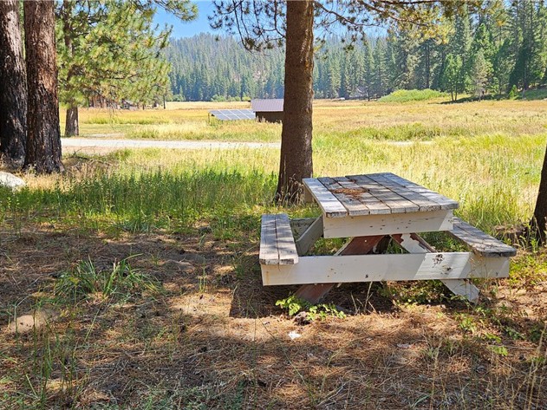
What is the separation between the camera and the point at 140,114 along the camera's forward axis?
58.0m

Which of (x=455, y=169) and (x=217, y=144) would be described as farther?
(x=217, y=144)

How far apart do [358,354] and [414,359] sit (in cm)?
31

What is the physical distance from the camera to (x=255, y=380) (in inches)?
108

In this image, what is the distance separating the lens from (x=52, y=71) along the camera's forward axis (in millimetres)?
9186

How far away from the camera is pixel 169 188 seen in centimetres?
758

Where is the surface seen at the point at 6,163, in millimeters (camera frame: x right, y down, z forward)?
(-4668, -733, 10504)

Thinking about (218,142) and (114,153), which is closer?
(114,153)

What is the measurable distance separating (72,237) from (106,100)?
22.3m

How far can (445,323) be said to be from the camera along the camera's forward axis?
3.39 meters

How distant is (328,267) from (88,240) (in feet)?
8.96

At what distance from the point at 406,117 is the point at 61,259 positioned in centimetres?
3932

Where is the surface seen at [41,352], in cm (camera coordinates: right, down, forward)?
(-122, 78, 313)

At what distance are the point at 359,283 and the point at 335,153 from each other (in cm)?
992

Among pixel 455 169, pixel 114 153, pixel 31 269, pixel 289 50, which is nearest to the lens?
pixel 31 269

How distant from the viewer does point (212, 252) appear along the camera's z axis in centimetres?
511

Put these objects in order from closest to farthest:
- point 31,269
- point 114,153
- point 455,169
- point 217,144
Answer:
point 31,269 < point 455,169 < point 114,153 < point 217,144

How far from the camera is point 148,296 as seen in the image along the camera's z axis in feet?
12.9

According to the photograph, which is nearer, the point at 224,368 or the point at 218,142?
the point at 224,368

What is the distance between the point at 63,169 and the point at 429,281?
23.9ft

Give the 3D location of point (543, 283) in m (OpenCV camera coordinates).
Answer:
(1.97, 0.57, 3.95)

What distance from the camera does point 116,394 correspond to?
2.68 meters

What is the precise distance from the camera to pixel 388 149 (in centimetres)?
1568
